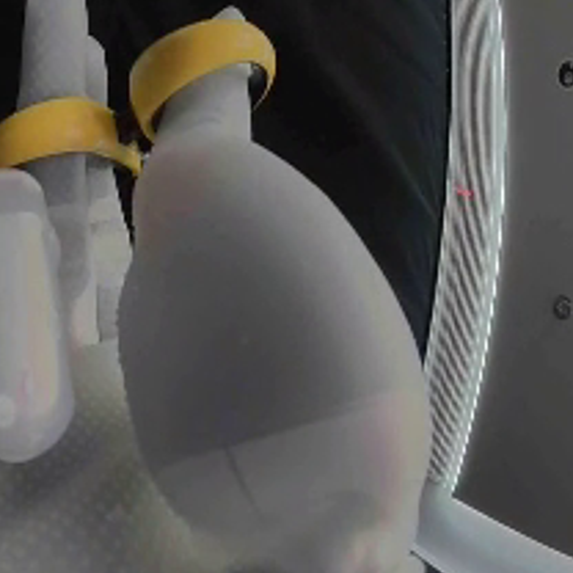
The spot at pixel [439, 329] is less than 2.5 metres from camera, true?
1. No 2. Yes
2
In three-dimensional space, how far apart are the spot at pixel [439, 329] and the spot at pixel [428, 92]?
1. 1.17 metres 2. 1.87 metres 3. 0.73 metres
3
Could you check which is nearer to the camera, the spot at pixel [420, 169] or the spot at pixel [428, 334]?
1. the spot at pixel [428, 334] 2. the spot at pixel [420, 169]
2
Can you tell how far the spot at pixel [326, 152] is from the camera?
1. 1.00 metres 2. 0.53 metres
1
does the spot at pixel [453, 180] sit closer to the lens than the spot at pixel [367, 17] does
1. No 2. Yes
1
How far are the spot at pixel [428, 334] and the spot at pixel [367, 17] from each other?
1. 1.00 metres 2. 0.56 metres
1
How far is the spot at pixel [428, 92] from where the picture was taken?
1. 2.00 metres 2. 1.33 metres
2
